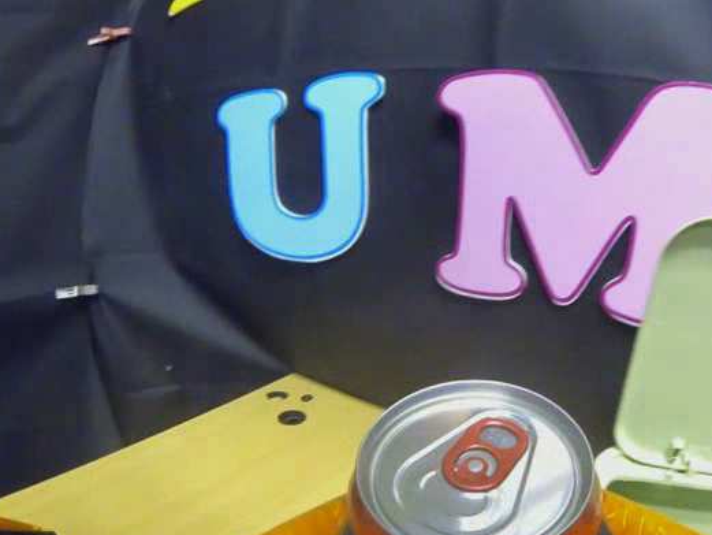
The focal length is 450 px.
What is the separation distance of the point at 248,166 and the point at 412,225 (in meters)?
0.31

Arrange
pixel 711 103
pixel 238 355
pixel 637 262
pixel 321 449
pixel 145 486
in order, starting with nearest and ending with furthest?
pixel 711 103
pixel 637 262
pixel 145 486
pixel 321 449
pixel 238 355

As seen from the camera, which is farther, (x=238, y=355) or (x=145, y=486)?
(x=238, y=355)

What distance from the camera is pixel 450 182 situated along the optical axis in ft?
1.66

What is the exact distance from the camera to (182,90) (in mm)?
753

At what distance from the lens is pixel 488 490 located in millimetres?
71

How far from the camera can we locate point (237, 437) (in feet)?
2.33

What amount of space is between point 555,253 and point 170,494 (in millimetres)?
658

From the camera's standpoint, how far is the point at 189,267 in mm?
933

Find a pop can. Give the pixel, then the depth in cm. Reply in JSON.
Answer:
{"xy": [476, 486], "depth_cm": 7.2}

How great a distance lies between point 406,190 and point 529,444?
0.50 metres

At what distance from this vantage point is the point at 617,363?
437 millimetres

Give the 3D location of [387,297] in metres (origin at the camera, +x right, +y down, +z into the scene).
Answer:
(0.045, 0.049, 0.633)

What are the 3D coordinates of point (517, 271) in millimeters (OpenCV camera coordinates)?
(186, 4, 486)

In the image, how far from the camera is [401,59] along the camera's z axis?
49.7 centimetres

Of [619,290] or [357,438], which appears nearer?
[619,290]

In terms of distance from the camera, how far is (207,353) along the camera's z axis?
3.246 feet

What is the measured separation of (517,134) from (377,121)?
0.620 feet
